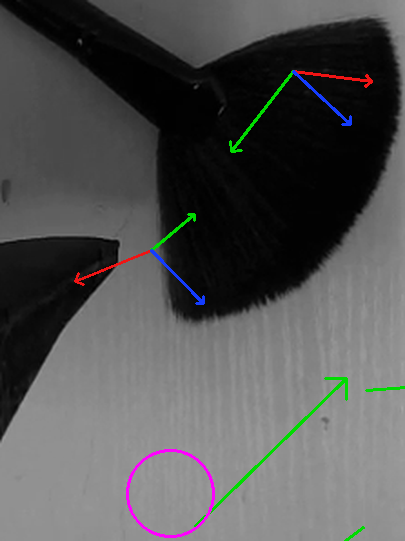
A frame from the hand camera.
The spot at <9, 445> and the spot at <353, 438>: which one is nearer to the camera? The spot at <353, 438>.
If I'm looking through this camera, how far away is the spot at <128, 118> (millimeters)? 179 millimetres.
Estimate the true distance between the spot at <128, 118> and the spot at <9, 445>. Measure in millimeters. 94 millimetres.
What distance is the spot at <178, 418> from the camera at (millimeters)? 184 millimetres.
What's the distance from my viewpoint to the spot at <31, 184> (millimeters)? 190 millimetres.
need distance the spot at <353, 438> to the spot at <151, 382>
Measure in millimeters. 50 millimetres.
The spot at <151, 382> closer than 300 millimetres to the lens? Yes.
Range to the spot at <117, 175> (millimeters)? 182 millimetres.
